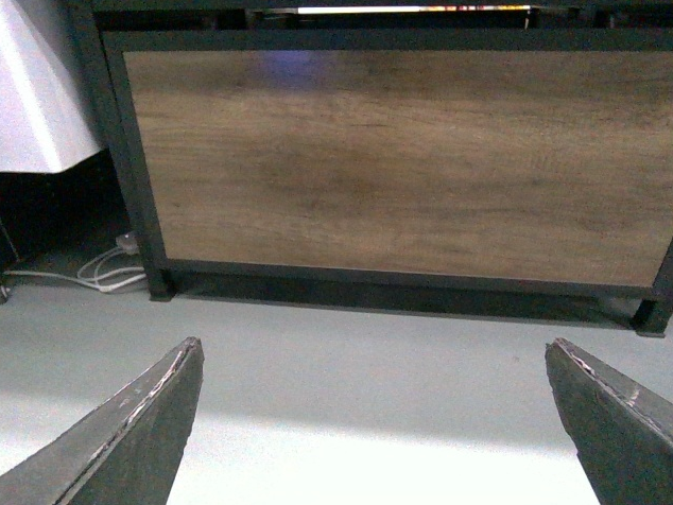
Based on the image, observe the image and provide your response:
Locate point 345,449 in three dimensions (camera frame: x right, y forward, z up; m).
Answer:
(0.014, 0.647, -0.305)

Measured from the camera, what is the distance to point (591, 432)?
3.28 inches

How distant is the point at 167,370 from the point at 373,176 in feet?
2.267

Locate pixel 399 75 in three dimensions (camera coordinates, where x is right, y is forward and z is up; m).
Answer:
(0.099, 0.662, 0.276)

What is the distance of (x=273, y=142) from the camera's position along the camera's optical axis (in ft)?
2.424

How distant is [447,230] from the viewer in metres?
0.786

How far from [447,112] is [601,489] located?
0.672 meters

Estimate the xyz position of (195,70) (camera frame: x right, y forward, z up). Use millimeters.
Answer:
(-230, 692, 298)

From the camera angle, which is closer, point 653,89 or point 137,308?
point 653,89

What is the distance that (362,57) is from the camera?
0.655m

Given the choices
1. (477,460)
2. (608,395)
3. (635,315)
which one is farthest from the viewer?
(635,315)

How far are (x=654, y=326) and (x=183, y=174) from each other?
3.212ft

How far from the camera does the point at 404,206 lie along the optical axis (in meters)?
0.772

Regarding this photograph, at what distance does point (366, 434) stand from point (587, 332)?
526 mm

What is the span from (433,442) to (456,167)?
0.453m

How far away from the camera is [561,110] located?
0.664 meters

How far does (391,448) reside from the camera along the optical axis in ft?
2.125

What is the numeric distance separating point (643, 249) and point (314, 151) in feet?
2.039

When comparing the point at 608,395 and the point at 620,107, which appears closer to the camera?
the point at 608,395

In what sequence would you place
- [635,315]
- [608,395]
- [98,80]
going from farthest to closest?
[635,315] → [98,80] → [608,395]

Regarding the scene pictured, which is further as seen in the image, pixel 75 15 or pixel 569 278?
pixel 569 278

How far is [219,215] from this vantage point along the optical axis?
0.826 meters

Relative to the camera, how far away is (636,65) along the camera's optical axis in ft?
2.042
